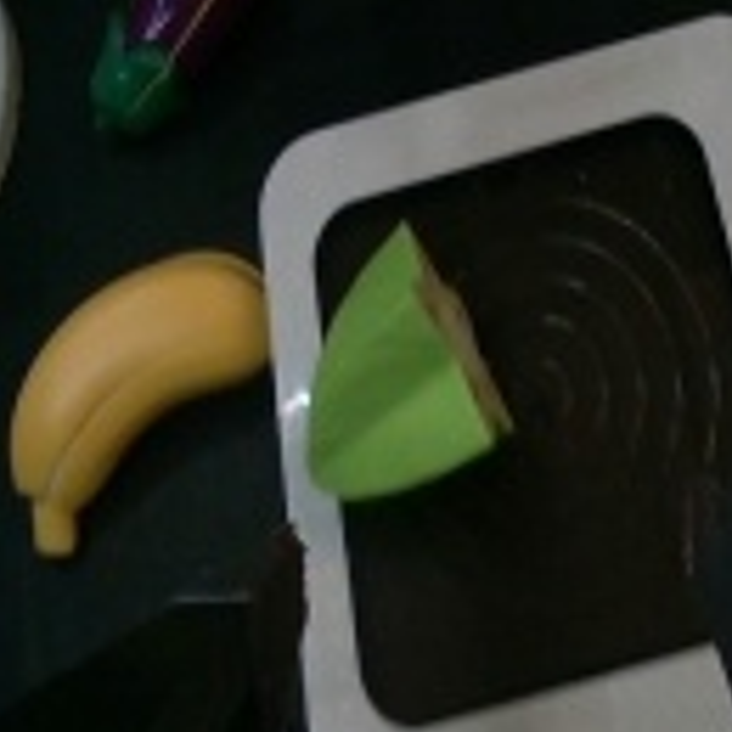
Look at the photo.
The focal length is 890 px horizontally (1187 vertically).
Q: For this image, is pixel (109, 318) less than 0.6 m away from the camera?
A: Yes.
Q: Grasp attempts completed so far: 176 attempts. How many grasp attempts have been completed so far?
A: A total of 176 grasp attempts have been completed so far.
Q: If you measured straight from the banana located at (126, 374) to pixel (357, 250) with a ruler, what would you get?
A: 0.074 m.
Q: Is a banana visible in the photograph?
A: Yes, it is.
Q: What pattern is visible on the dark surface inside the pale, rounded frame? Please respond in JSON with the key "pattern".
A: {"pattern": "concentric curved lines"}
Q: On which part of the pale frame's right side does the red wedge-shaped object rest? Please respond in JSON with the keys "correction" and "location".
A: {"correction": "The wedge-shaped object is green, not red, and it is not on the right side.", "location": "over the left edge of the frame"}
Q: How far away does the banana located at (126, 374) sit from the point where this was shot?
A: 0.269 m.
